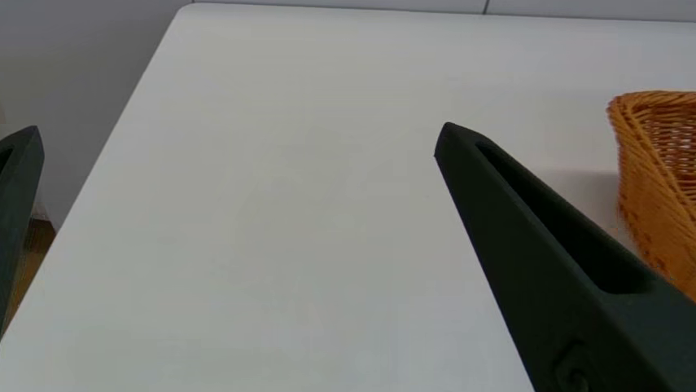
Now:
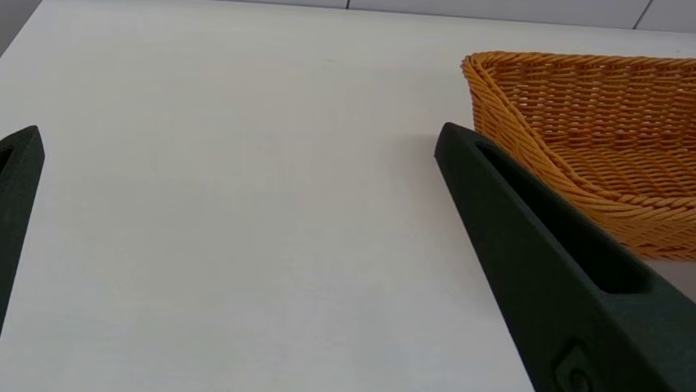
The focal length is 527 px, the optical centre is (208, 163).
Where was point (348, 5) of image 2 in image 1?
[485, 9]
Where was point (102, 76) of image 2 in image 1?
[231, 99]
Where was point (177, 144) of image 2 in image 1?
[300, 175]
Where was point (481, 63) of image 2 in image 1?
[632, 108]
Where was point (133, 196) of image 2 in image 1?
[260, 228]
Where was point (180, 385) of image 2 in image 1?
out of view
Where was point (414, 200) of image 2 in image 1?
hidden
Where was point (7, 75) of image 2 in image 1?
[147, 98]
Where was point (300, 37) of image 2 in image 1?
[430, 51]
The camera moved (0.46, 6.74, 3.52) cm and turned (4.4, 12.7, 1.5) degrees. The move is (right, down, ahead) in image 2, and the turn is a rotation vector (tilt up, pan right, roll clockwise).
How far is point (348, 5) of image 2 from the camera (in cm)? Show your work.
Match in image 1: (485, 9)
Lens distortion: small
With the camera's turn undone = (485, 9) rotated by (-4.4, -12.7, -1.5) degrees = (343, 58)
Parallax in y = 58 − 5 = 53 px
Pixels from centre = 58 − 163 = -105 px
Depth = (focal length × move down − pixels from centre × move ahead) ÷ parallax = (527 × 6.74 − (-105) × 3.52) ÷ 53 = (3551.98 − (-369.6)) ÷ 53 = 3921.58 ÷ 53 = 74.0 cm
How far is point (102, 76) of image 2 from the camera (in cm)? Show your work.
Match in image 1: (231, 99)
Lens distortion: small
With the camera's turn undone = (231, 99) rotated by (-4.4, -12.7, -1.5) degrees = (112, 140)
Parallax in y = 140 − 76 = 64 px
Pixels from centre = 140 − 163 = -23 px
Depth = (focal length × move down − pixels from centre × move ahead) ÷ parallax = (527 × 6.74 − (-23) × 3.52) ÷ 64 = (3551.98 − (-80.96)) ÷ 64 = 3632.94 ÷ 64 = 56.8 cm
